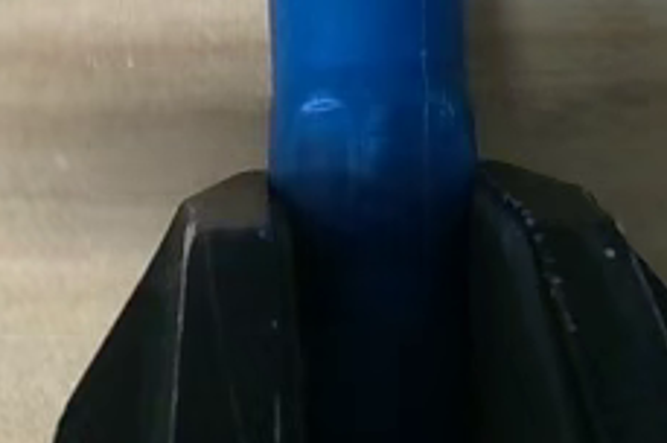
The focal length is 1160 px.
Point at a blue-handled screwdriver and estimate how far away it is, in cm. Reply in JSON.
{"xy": [362, 16], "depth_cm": 9.6}
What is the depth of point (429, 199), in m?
0.092
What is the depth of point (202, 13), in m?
0.123
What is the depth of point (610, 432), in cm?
6.5
